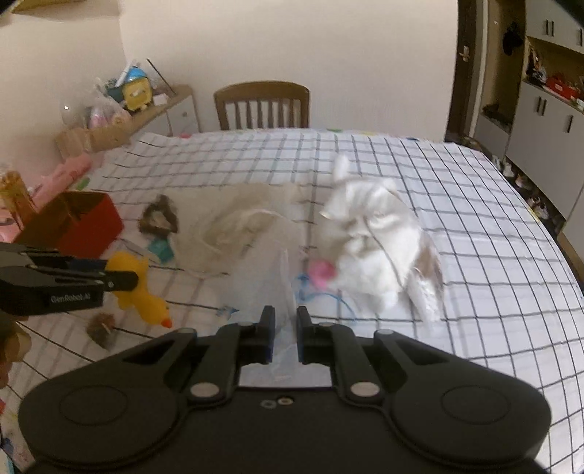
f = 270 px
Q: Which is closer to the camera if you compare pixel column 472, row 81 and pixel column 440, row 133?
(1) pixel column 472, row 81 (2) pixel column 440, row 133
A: 2
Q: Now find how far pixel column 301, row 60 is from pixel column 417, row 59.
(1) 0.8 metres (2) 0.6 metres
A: 2
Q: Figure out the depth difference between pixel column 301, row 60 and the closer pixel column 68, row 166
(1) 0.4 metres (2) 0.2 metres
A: 1
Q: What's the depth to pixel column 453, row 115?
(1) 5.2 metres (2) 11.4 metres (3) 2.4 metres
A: 3
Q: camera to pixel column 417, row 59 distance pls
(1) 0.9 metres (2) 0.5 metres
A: 1
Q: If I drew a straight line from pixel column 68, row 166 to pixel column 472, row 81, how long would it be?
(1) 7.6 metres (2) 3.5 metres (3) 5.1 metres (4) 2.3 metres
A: 2
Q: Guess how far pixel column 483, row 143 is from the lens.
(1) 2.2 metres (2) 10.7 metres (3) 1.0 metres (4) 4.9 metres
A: 1
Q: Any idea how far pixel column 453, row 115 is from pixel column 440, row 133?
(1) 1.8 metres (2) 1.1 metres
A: 1
